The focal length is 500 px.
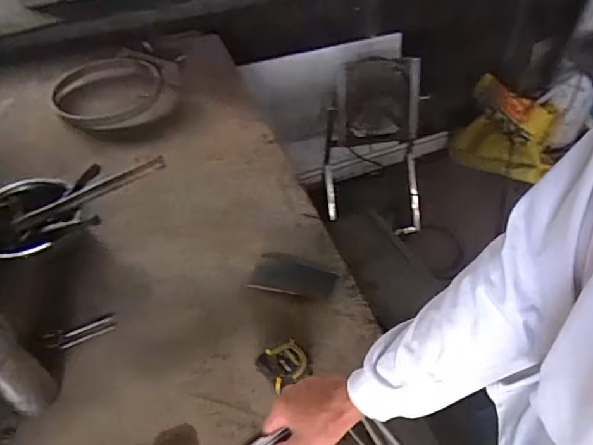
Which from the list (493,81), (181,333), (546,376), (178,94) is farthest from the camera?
(493,81)

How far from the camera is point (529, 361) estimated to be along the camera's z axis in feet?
1.539

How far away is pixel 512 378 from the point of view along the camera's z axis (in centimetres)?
49.5

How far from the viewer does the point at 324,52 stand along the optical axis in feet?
6.118

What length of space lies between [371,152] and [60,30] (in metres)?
1.221

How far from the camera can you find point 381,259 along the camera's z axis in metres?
1.057

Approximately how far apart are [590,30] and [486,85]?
53.9 cm

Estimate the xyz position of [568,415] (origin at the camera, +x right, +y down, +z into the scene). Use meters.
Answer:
(0.207, 0.148, 0.364)

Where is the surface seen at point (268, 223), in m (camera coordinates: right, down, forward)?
(-0.053, 0.001, 0.973)

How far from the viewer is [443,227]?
1952 mm

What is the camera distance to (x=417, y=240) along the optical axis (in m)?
1.873

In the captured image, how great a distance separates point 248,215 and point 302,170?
3.795 ft

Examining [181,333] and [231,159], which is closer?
[181,333]

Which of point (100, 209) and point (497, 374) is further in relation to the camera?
point (100, 209)

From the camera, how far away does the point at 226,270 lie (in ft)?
2.896

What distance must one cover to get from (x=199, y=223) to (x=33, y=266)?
0.273 metres

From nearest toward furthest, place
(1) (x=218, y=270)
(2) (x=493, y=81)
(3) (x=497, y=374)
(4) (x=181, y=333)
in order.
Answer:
1. (3) (x=497, y=374)
2. (4) (x=181, y=333)
3. (1) (x=218, y=270)
4. (2) (x=493, y=81)

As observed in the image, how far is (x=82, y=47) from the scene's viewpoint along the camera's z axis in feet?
4.597

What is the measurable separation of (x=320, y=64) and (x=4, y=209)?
4.299 ft

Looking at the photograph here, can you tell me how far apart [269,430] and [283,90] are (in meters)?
1.213

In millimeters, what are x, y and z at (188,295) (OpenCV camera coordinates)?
(-177, 121, 847)

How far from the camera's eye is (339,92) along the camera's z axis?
5.517 feet

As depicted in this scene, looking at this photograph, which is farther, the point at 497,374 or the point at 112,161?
the point at 112,161
